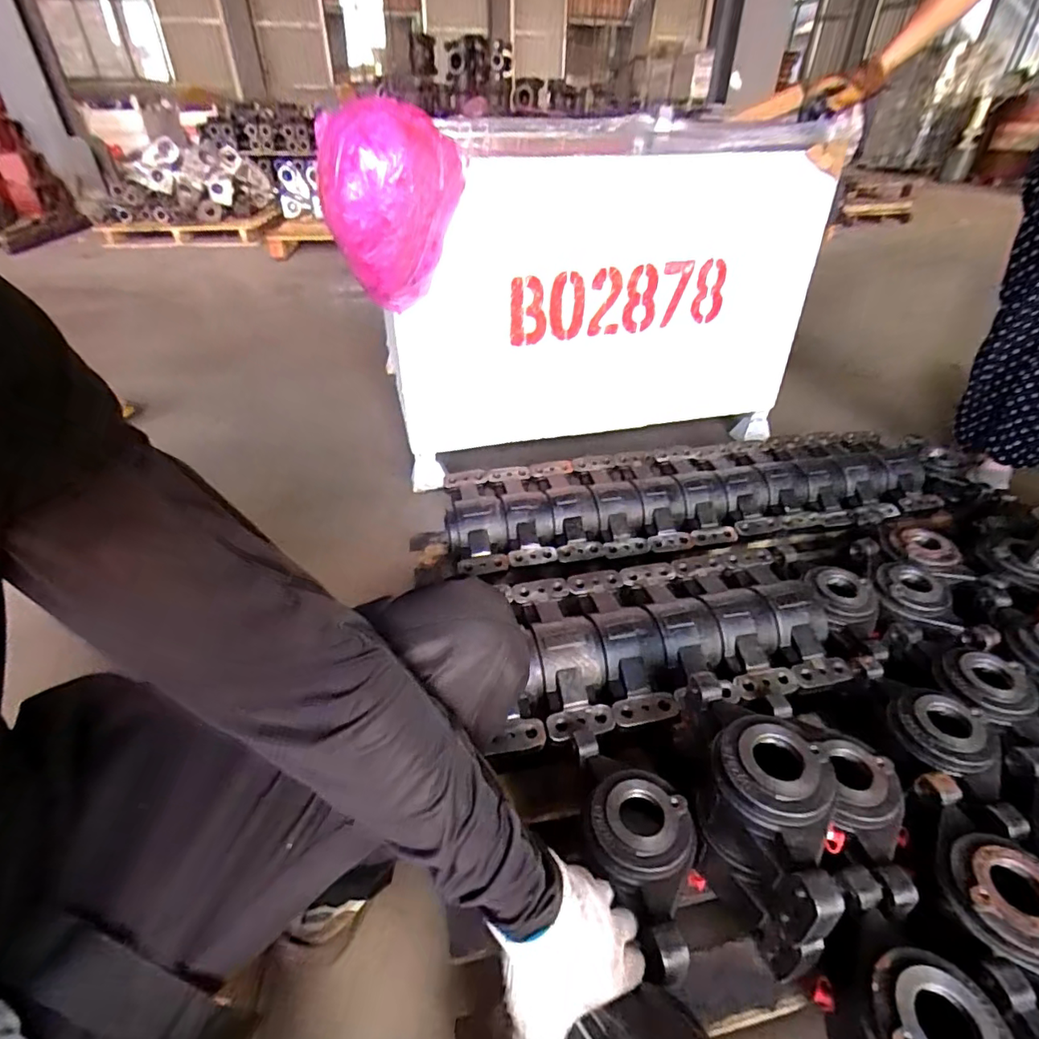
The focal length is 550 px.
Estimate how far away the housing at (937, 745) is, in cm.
62.6
